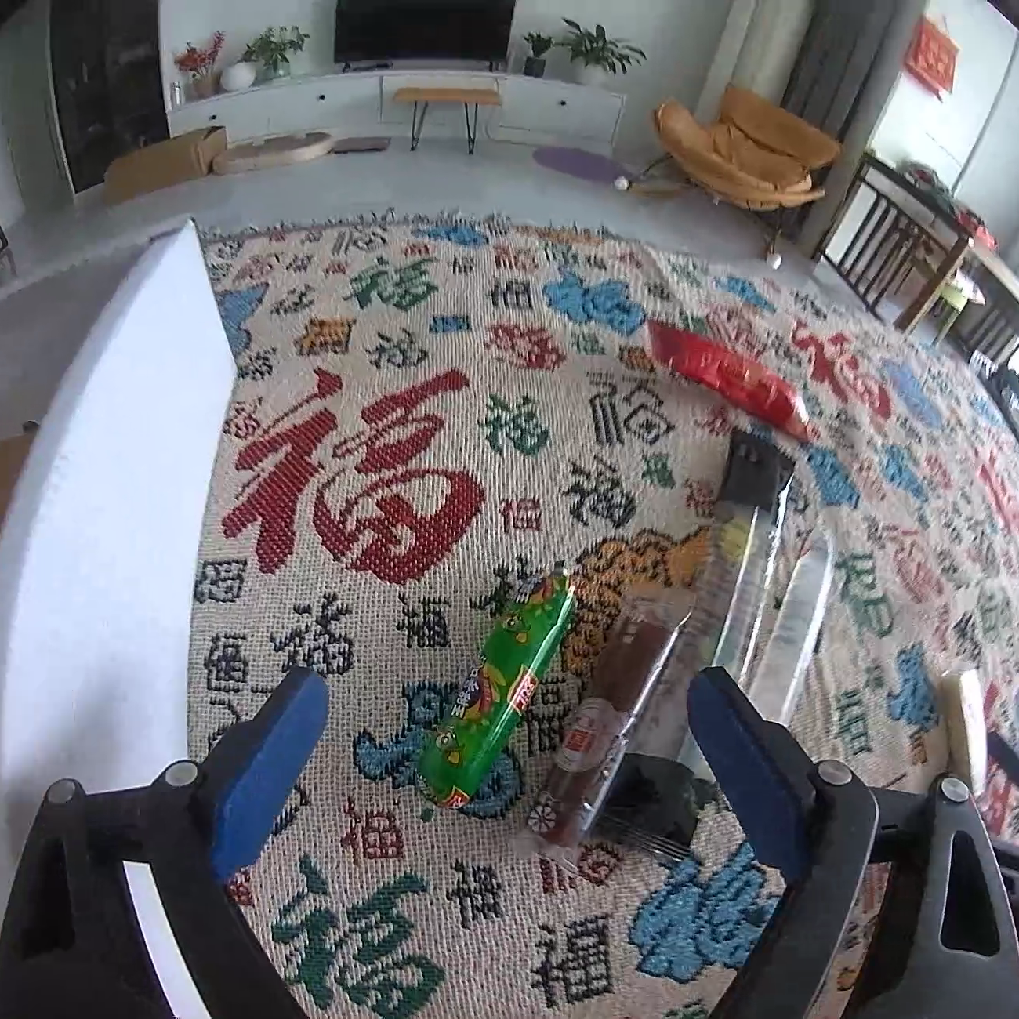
Locate the red packet in 3D relative to the camera. Output x, y, z in inches, where the axes are x right, y down, z forward.
Answer:
(4.9, -3.6, 9.5)
Relative to the camera, what is the 3D location of the brown sausage? Give three values in inches along the axes x right, y down, z forward.
Answer:
(1.4, 2.5, 6.2)
Where would the green sausage snack be in the camera's coordinate system (x right, y down, z forward)? Give x, y, z in inches.
Answer:
(-0.1, 1.9, 6.0)
